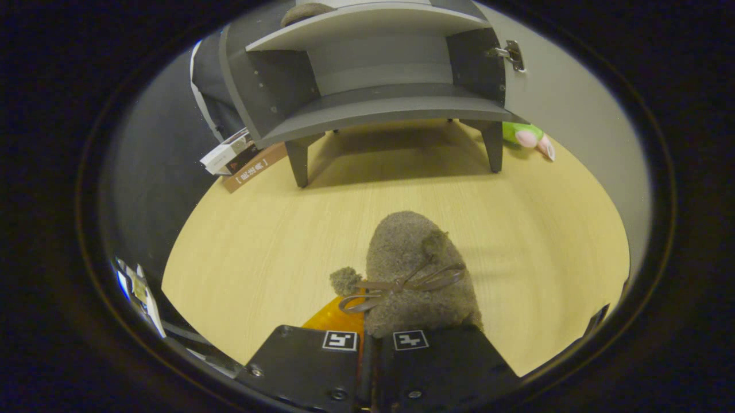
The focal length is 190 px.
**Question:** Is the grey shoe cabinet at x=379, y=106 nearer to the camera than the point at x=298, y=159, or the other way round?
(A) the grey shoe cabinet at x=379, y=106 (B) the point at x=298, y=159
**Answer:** A

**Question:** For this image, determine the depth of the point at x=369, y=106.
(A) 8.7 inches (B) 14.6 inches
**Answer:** A

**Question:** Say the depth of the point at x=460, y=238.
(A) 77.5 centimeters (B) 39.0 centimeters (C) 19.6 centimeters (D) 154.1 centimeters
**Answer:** C

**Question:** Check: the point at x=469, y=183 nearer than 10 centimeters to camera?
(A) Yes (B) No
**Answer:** B

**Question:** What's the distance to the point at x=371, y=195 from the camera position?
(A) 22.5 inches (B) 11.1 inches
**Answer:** B

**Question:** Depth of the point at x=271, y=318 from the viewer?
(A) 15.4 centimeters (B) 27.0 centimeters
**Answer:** A

